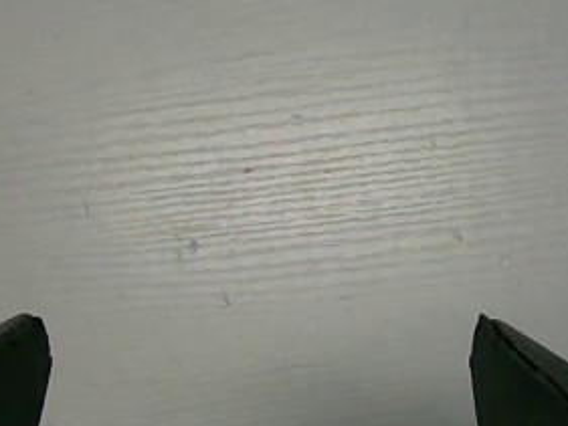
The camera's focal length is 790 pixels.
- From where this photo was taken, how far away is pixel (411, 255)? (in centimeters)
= 26.6
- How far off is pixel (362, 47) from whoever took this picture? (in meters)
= 0.276
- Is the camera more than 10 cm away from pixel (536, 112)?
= yes
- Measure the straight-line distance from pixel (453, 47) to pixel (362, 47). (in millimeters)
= 31
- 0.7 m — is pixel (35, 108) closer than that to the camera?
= yes
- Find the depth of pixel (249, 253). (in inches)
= 10.8
